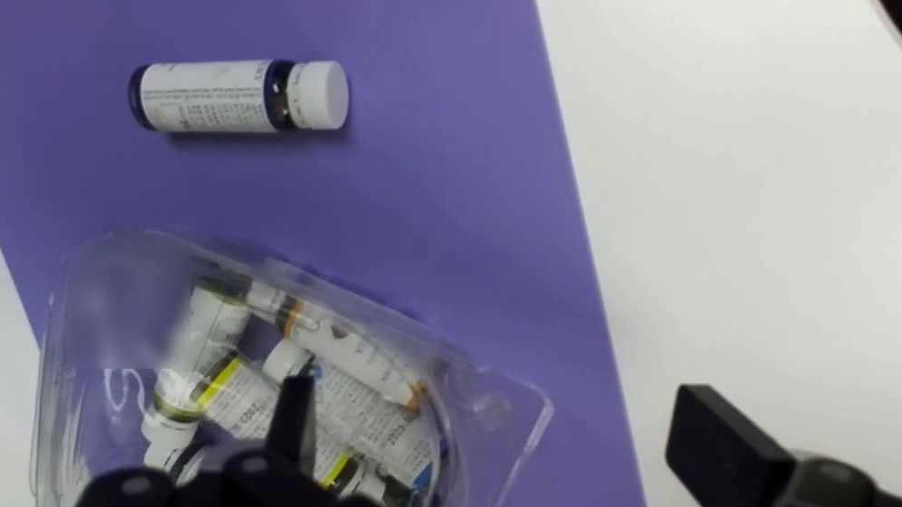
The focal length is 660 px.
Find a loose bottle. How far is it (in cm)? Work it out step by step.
Location: (243, 95)
Edge pixels: (128, 97), (350, 97)
Apparent span = 350 − 128 = 222 px
Physical span ≈ 8.1 cm
Depth = focal length × physical span / apparent span = 660 × 8.1 / 222 = 24.1 cm
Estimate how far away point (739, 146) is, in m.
0.201
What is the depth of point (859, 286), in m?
0.201
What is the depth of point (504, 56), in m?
0.216
